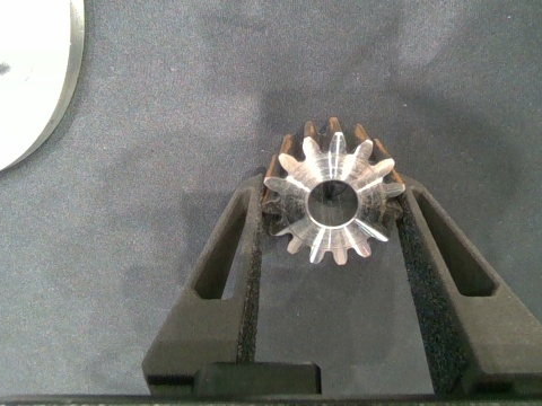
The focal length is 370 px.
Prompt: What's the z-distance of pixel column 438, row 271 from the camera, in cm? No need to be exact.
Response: Somewhere near 8 centimetres.

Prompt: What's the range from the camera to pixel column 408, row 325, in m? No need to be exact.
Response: Depth: 0.15 metres.

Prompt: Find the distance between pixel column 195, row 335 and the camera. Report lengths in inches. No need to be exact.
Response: Roughly 3 inches from the viewpoint.

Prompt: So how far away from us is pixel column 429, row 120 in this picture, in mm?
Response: Its depth is about 120 millimetres.

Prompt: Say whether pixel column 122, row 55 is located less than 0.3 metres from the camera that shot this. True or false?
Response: true

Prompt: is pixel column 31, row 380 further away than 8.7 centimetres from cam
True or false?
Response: true

